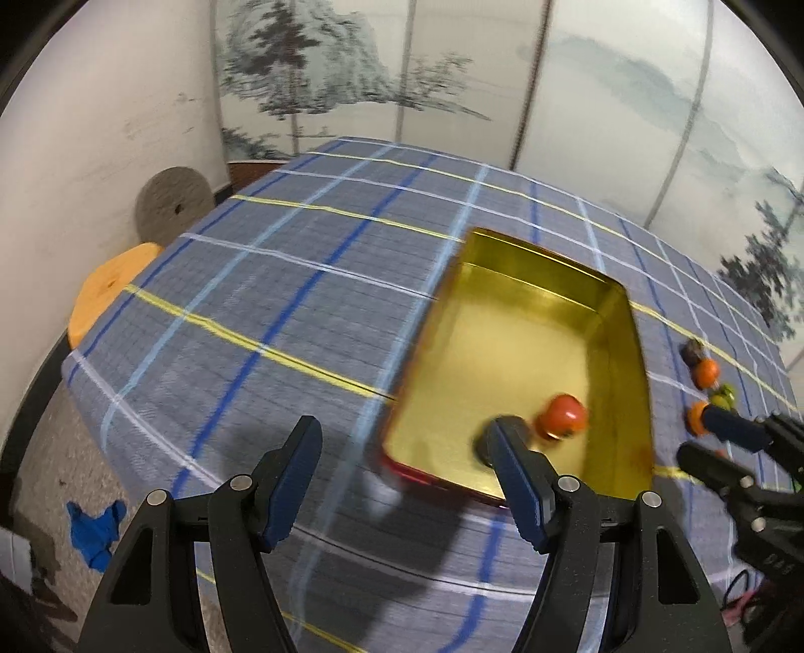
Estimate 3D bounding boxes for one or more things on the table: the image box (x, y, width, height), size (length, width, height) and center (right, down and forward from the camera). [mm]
orange fruit: [536, 394, 52, 46]; [31, 27, 29]; [113, 66, 192] mm

